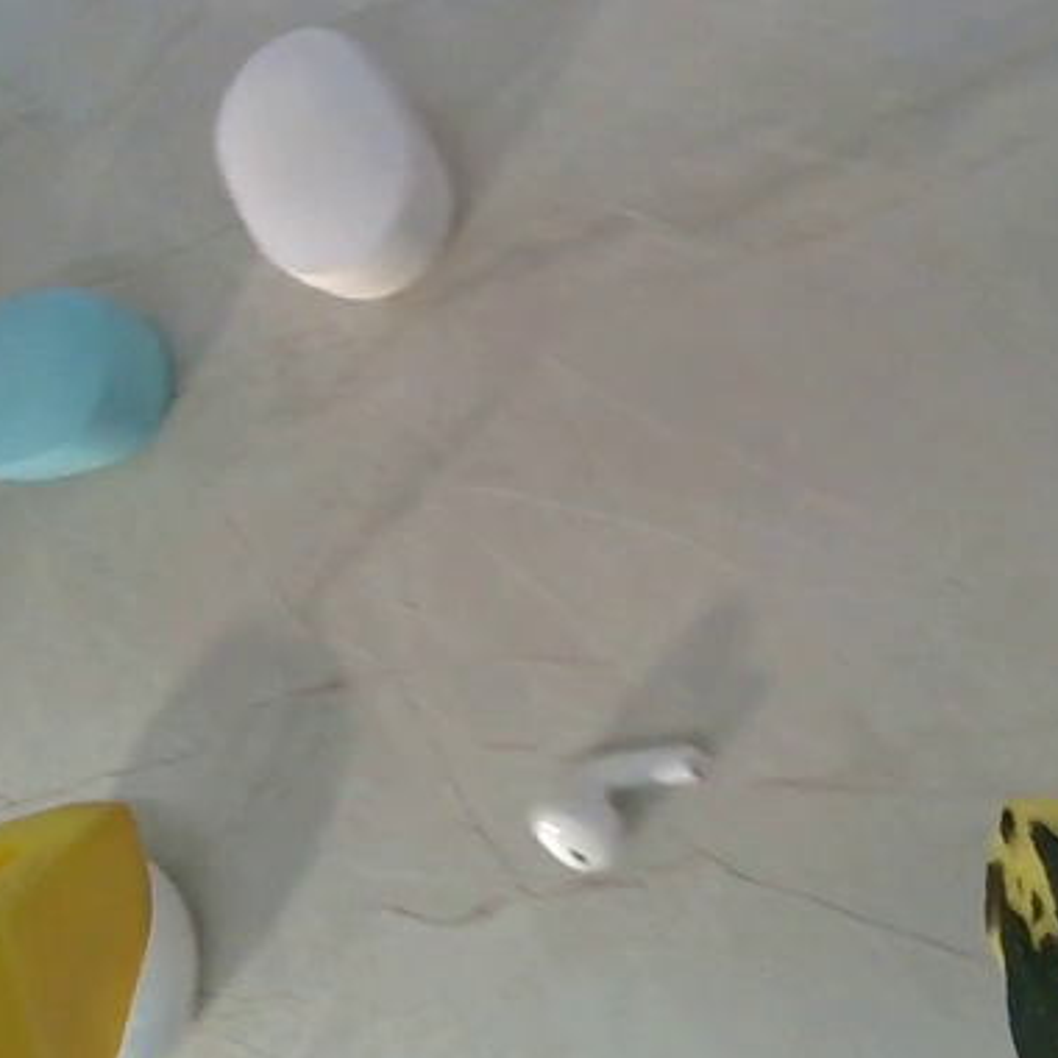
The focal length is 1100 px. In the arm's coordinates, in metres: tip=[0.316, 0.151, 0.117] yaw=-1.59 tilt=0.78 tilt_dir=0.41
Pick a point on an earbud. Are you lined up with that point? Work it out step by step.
Earbud: at (580, 831)
Spot straight below the gripper: (800, 779)
Offset right in the image: about -0.038 m
Offset up in the image: about -0.009 m
Image right, in the arm's axes = (cos(yaw), sin(yaw)) = (cos(-1.59), sin(-1.59)) = (-0.019, -1.000)
Image up, in the arm's axes = (-sin(yaw), cos(yaw)) = (1.000, -0.019)
Move = offset right * image right + offset up * image up = -0.038 * (-0.019, -1.000) + (-0.009) * (1.000, -0.019) = (-0.008, 0.038) m
New position = tip + move = (0.316, 0.151) + (-0.008, 0.038) = (0.308, 0.189) m
Distance to move = sqrt((-0.008)^2 + 0.038^2) = 0.039 m
Lined up (within 0.02 m)? 0.039 >= 0.02, so no
